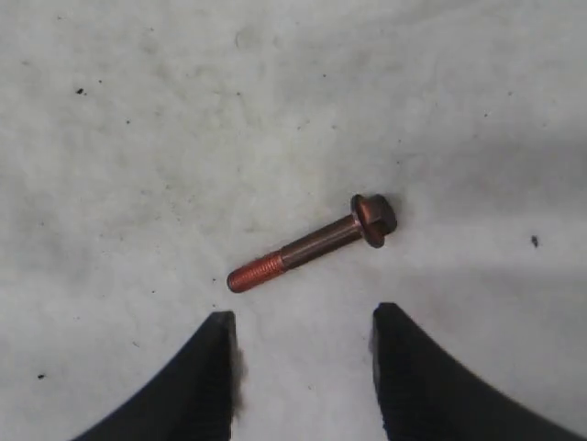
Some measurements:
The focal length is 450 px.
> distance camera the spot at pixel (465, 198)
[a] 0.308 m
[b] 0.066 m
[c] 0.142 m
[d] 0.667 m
c
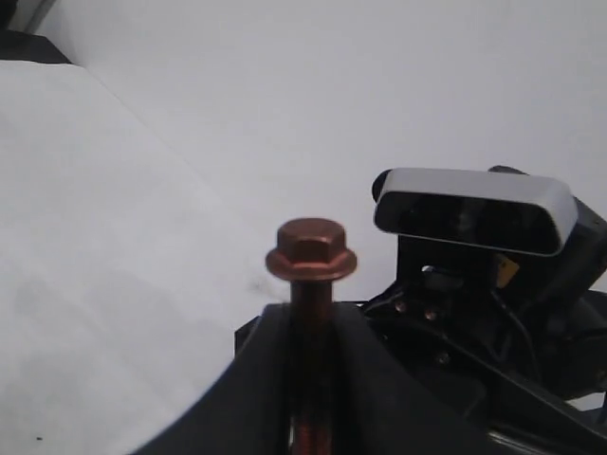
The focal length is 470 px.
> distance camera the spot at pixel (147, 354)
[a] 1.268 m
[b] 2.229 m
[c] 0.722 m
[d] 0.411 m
d
